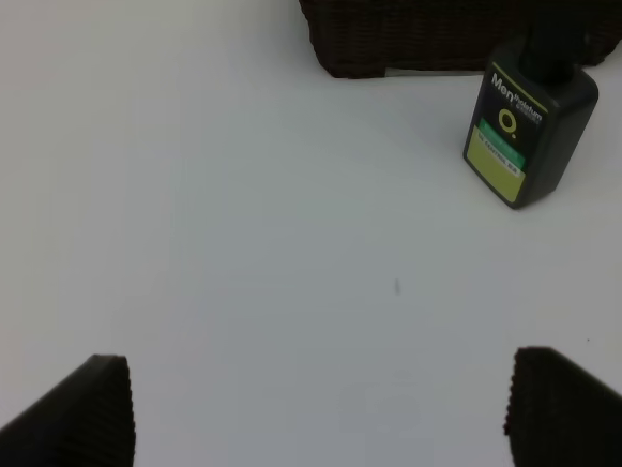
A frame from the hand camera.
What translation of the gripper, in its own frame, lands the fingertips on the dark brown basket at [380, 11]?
0.054m to the right, 0.027m up, 0.374m forward
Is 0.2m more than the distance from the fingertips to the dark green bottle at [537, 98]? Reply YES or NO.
NO
